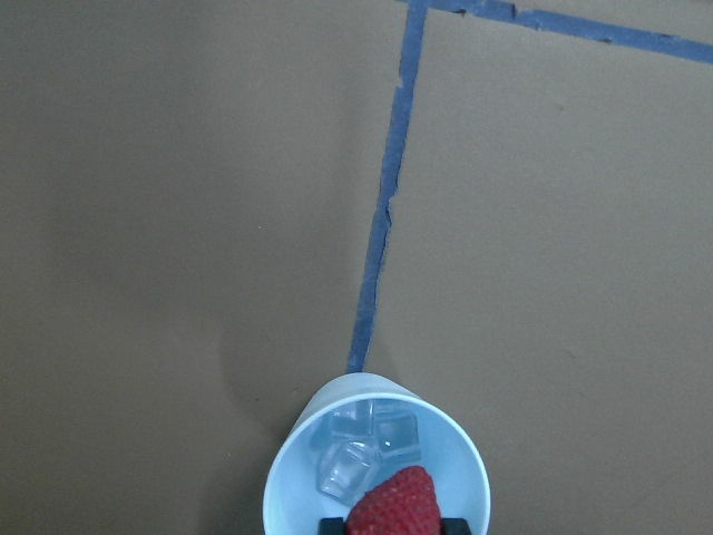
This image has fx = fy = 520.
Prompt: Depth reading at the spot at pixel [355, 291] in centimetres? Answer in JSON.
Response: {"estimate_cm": 25.6}

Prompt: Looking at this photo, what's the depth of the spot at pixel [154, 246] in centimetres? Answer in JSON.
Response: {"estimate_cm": 25.0}

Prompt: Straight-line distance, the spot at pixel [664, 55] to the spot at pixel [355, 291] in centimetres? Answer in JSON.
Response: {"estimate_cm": 20.0}

